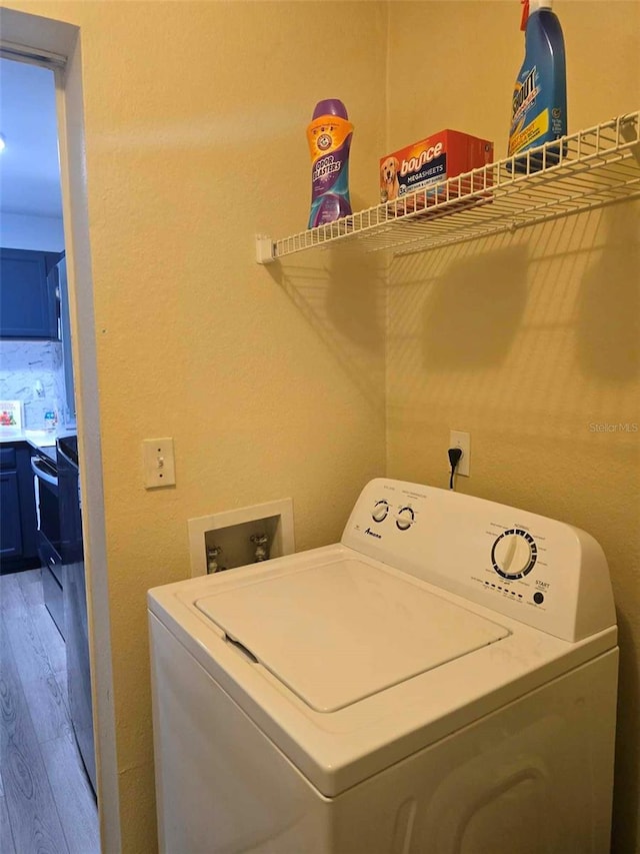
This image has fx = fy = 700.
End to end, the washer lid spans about 0.51 m.
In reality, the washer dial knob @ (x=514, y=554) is 0.09 m wide.
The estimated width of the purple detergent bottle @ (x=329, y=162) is 0.07 m.
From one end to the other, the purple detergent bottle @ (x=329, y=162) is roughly 0.24 m.
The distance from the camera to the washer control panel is 1.27 m.
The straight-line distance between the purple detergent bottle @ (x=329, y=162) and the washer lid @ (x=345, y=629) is 0.88 m.
